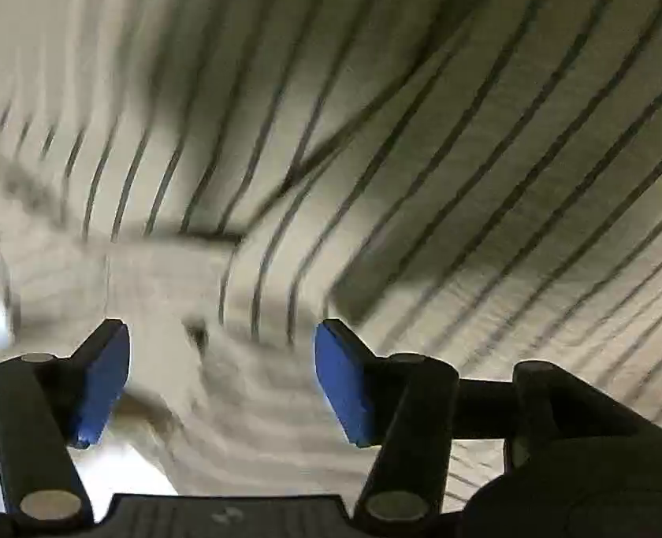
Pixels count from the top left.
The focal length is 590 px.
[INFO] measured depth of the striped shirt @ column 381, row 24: 11 centimetres.
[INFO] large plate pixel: No large plate in view.
